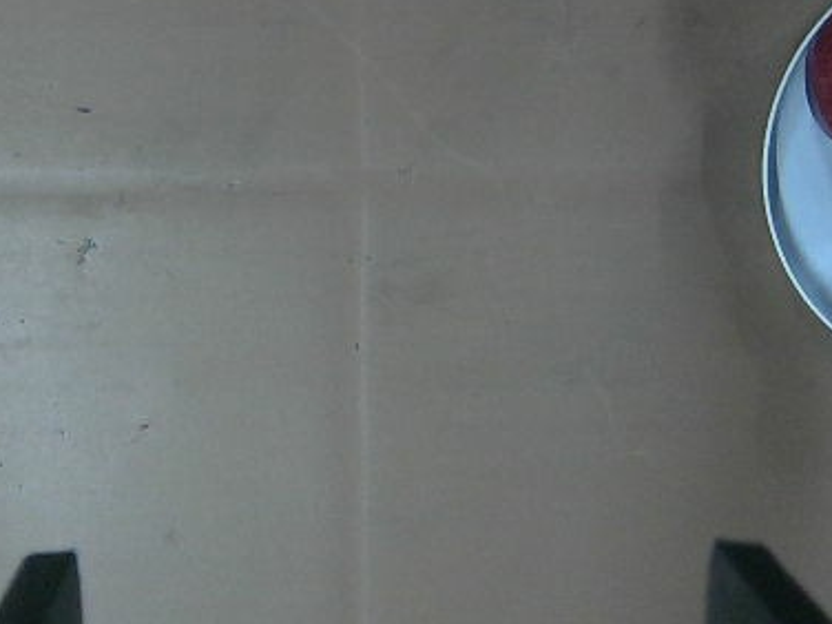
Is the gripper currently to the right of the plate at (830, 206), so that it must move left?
No
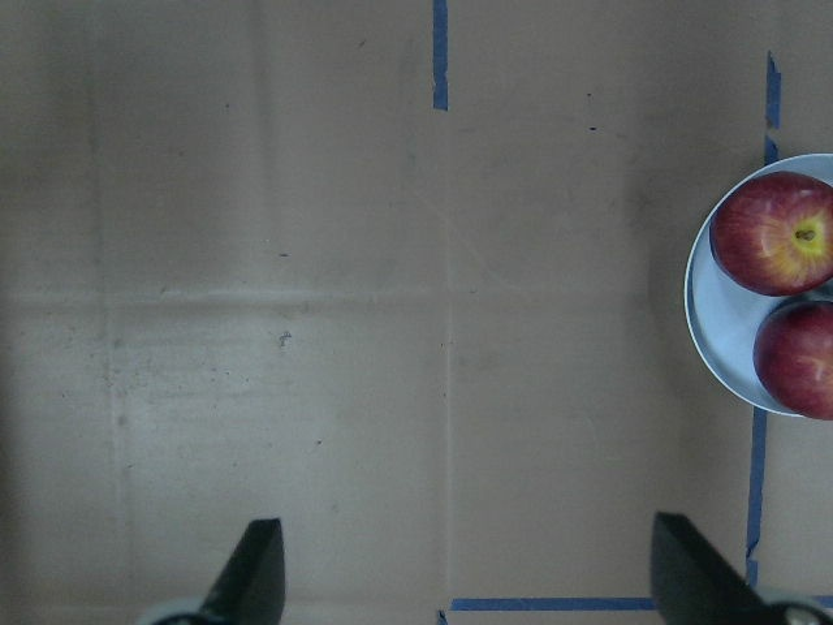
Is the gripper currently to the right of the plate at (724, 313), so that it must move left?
No
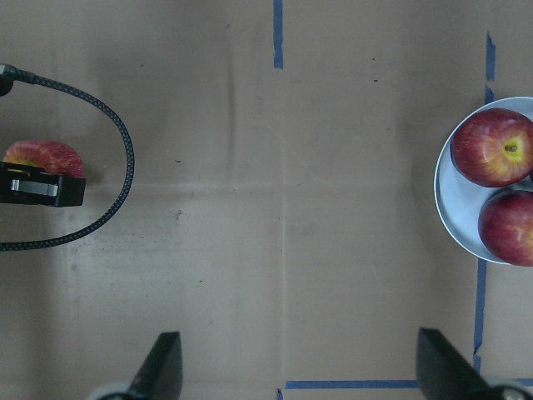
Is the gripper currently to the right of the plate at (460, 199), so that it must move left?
No
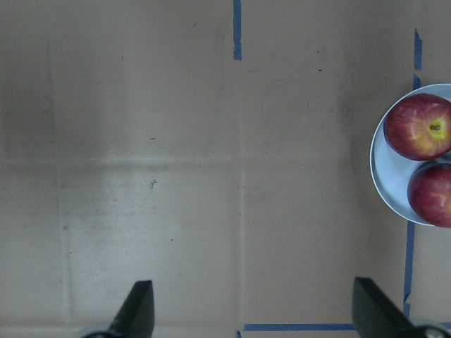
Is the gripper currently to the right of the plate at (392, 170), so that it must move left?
No
